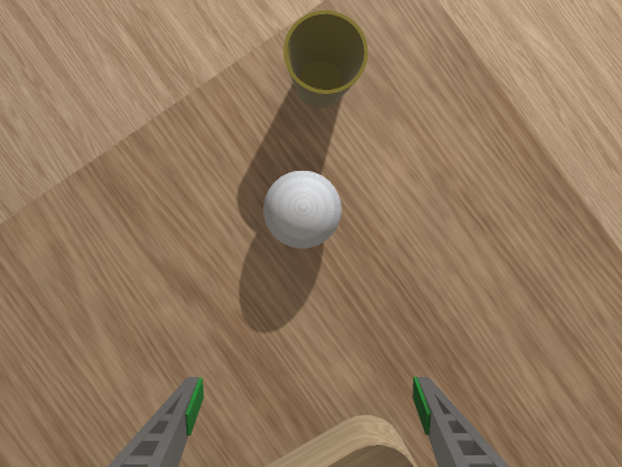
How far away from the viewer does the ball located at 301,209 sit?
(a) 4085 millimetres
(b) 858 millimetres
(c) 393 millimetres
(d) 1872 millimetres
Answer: c
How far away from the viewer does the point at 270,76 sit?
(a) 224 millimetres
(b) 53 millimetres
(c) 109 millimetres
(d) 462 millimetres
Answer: d
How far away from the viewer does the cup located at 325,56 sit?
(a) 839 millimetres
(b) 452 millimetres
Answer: b
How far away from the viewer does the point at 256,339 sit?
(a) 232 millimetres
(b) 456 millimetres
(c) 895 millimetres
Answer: b
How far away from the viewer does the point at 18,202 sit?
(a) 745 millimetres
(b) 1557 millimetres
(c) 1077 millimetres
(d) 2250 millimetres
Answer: c
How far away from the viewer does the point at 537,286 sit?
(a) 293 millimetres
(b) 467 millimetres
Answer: b
